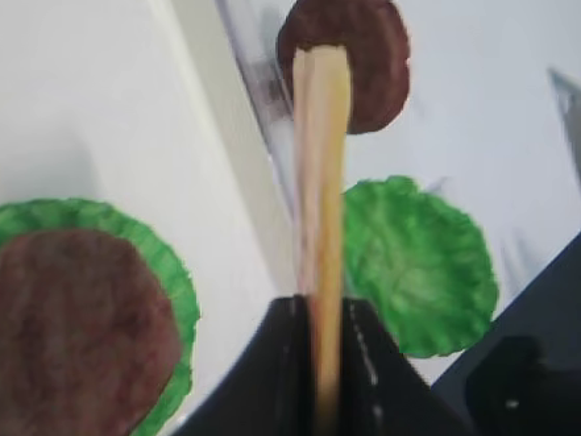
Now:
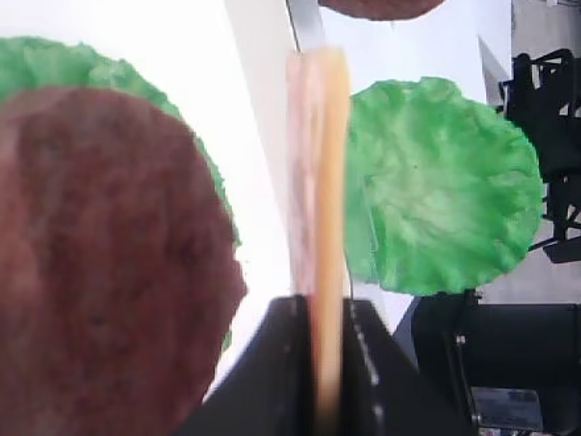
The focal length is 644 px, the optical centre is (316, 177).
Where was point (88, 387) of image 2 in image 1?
[45, 406]
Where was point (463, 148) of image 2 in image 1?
[428, 232]
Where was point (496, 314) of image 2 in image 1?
[551, 379]
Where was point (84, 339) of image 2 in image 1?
[44, 377]
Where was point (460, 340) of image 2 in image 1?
[513, 404]
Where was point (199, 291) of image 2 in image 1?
[140, 350]
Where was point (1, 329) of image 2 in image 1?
out of view
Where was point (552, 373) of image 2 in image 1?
out of view
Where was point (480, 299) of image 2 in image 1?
[544, 365]
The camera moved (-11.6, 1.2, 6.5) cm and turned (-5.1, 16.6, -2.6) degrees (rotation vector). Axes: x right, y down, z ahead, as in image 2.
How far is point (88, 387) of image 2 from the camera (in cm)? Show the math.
Same point in image 1: (45, 406)
Lens distortion: small
Corrected for the turn = (45, 406) rotated by (5.1, -16.6, 2.6) degrees = (-212, 361)
Parallax in x = -212 - 88 = -300 px
Pixels from centre = -212 - 316 = -528 px
Depth = (focal length * move right - pixels from centre * move ahead) / parallax = (644 * (-11.6) - (-528) * 6.5) / (-300) = (-7470.4 - (-3432)) / (-300) = -4038.4 / (-300) = 13.5 cm
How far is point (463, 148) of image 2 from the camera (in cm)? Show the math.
Same point in image 1: (428, 232)
Lens distortion: small
Corrected for the turn = (428, 232) rotated by (5.1, -16.6, 2.6) degrees = (239, 175)
Parallax in x = 239 - 463 = -224 px
Pixels from centre = 239 - 316 = -77 px
Depth = (focal length * move right - pixels from centre * move ahead) / parallax = (644 * (-11.6) - (-77) * 6.5) / (-224) = (-7470.4 - (-500.5)) / (-224) = -6969.9 / (-224) = 31.1 cm
